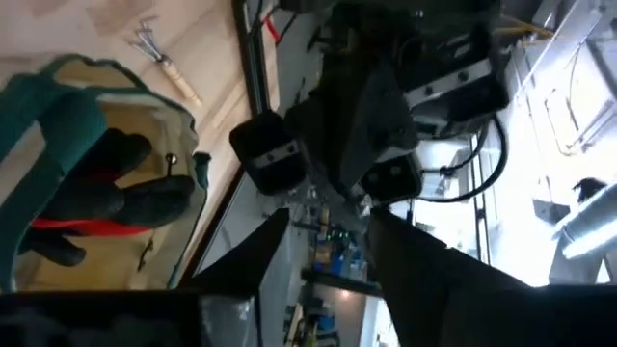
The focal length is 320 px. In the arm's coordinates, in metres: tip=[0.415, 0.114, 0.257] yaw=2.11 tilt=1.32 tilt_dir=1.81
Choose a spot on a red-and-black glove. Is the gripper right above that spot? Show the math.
Red-and-black glove: pixel (92, 208)
Going straight down, the gripper lands: left of the picture
Error right in the picture: about 0.009 m
Error up in the picture: about -0.032 m
Picture right, in the arm's axes = (cos(yaw), sin(yaw)) = (cos(2.11), sin(2.11)) = (-0.513, 0.858)
Picture up, in the arm's axes = (-sin(yaw), cos(yaw)) = (-0.858, -0.513)
Move = error right * picture right + error up * picture up = 0.009 * (-0.513, 0.858) + (-0.032) * (-0.858, -0.513) = (0.023, 0.024) m
Goal = tip + move = (0.415, 0.114) + (0.023, 0.024) = (0.438, 0.138) m
Length of the move = sqrt(0.023^2 + 0.024^2) = 0.033 m
Lined up (within 0.02 m)? 0.033 >= 0.02, so no
